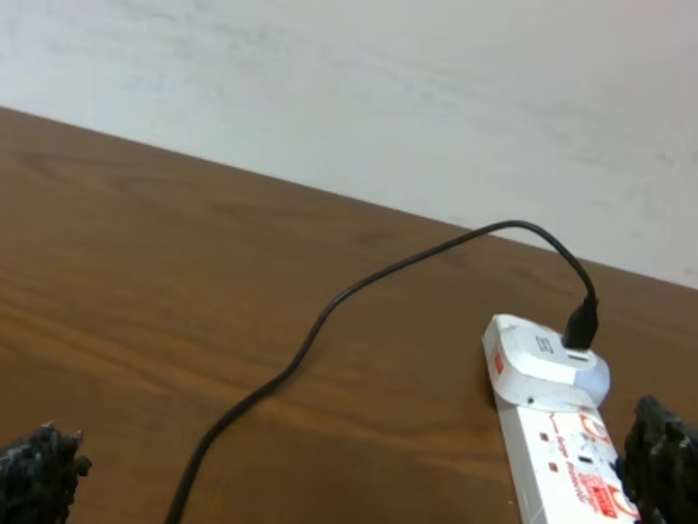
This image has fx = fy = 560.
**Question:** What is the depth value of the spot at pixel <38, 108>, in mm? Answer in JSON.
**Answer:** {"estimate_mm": 603}

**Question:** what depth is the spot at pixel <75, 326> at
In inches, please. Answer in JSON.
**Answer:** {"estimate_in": 13.5}

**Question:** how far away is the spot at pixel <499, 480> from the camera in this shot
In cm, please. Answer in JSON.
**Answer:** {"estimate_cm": 31.6}

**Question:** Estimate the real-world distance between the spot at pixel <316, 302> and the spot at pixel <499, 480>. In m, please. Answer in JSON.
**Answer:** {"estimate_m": 0.182}

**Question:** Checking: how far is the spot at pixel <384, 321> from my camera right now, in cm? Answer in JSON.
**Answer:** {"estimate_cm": 42.6}

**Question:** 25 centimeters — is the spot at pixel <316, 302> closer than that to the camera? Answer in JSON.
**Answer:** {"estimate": false}

